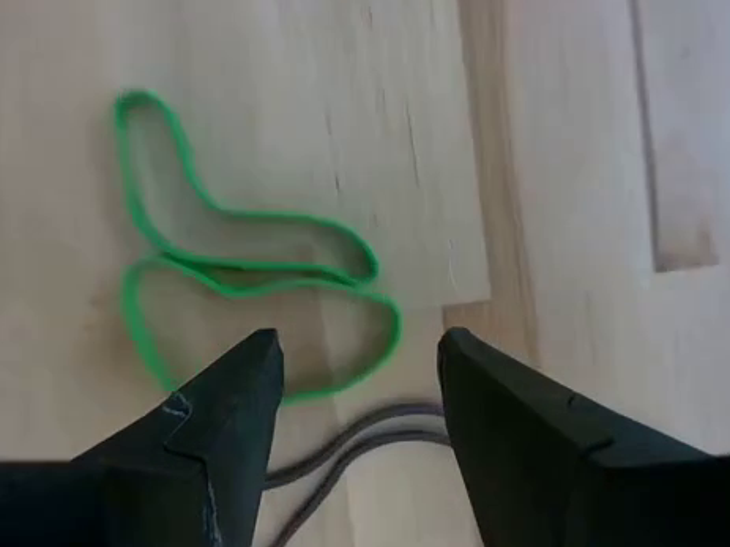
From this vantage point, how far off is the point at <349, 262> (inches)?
It's 5.1 inches away.
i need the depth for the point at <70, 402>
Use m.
Its depth is about 0.123 metres.
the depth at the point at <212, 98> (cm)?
Depth: 12.2 centimetres.
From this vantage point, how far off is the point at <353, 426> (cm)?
That's 13.3 centimetres.
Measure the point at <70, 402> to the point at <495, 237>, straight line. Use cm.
I'd say 11.5 centimetres.
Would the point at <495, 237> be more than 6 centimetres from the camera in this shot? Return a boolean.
True
